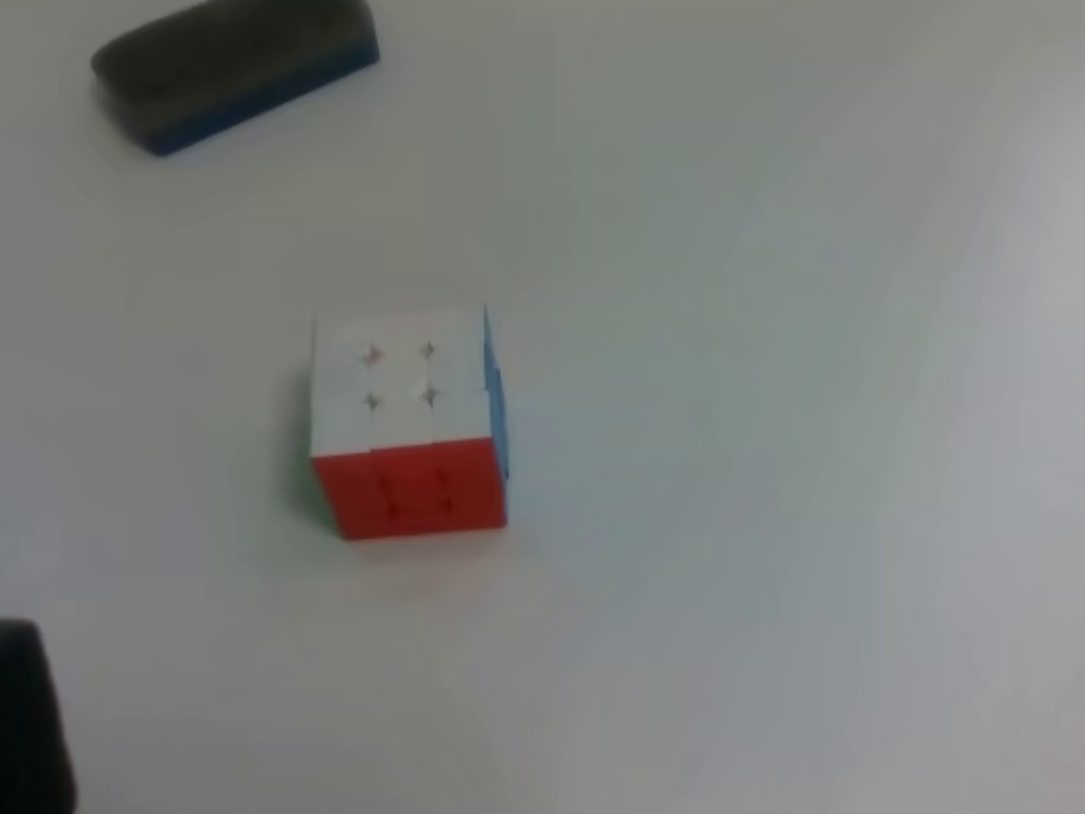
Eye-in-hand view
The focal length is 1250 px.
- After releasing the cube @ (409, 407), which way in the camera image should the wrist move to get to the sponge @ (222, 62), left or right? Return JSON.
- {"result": "left"}
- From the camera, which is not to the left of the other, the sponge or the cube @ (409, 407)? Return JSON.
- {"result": "the cube"}
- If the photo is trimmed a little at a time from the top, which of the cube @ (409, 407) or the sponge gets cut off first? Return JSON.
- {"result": "the sponge"}
